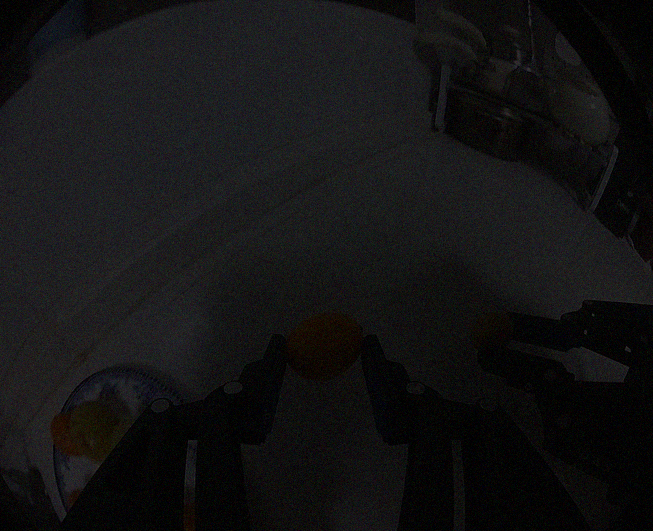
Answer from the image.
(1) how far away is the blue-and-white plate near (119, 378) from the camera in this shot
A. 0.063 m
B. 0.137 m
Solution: B
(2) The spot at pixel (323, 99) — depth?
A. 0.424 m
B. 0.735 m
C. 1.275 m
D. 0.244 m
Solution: D
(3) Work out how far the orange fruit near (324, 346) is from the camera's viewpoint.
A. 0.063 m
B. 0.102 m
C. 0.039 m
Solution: B
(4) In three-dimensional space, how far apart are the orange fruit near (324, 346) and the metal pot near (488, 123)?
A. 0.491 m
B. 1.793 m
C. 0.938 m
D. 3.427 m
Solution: A
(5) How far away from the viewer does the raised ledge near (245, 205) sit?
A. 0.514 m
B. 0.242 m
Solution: B
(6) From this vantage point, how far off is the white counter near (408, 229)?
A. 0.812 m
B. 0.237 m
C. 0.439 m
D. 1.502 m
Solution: B
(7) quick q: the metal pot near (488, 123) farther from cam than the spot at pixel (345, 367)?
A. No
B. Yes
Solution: B
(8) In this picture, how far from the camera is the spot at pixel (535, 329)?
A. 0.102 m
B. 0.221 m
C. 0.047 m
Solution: A
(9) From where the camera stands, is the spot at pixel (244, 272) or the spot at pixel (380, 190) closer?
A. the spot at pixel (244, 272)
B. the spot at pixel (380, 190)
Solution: A
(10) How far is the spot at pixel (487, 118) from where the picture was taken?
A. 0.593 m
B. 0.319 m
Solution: B
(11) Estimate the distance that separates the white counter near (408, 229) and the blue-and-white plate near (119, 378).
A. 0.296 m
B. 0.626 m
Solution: A
